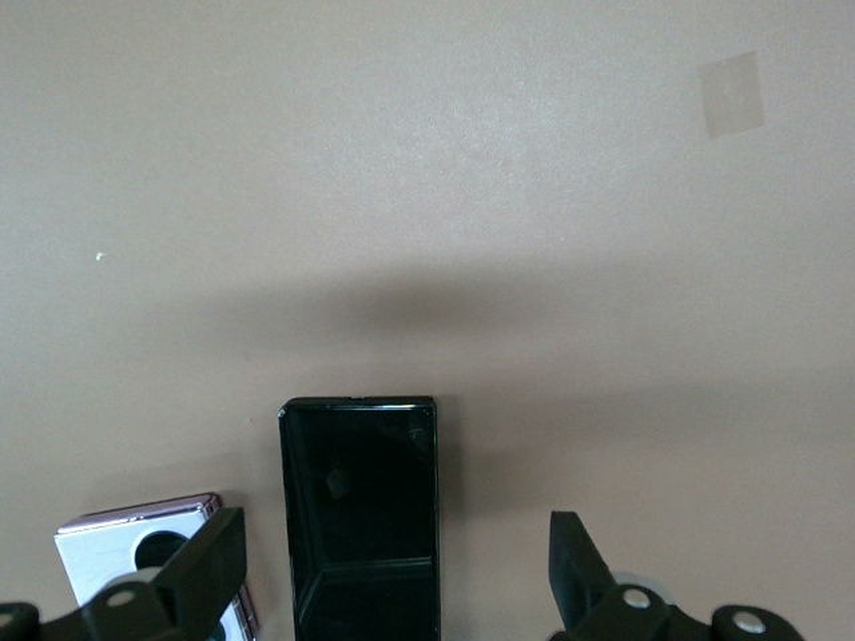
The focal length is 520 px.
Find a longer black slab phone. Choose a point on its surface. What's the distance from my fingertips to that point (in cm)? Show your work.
Where the fingertips would meet: pixel (399, 521), depth ≈ 16.4 cm
Longer black slab phone: pixel (357, 454), depth ≈ 23.2 cm
Ahead = object depth - fingertip depth = 23.2 - 16.4 = 6.8 cm
Right of the fingertips ≈ -2.3 cm
Down from the fingertips ≈ -0.5 cm
Distance = √(ahead² + right² + down²) = √(6.8² + (-2.3)² + (-0.5)²) = 7.2 cm
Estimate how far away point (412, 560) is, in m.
0.242
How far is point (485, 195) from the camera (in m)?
0.221
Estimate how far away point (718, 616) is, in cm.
9.8
